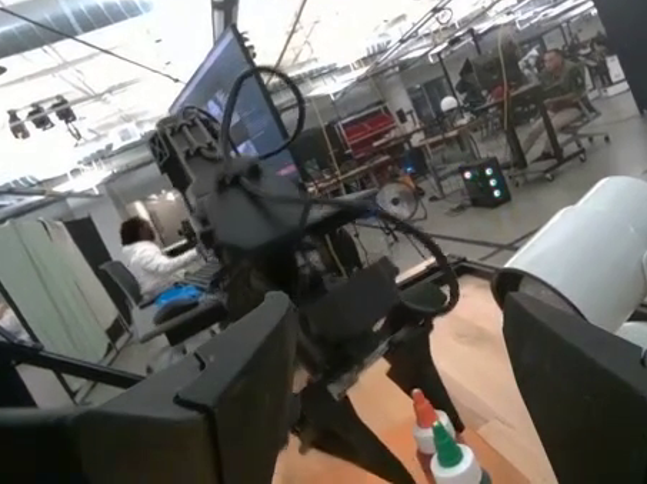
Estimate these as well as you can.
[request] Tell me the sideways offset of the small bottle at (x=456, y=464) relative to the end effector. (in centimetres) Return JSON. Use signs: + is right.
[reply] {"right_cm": 4.6}
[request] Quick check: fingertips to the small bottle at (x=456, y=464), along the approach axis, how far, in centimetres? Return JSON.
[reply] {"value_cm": 10.5}
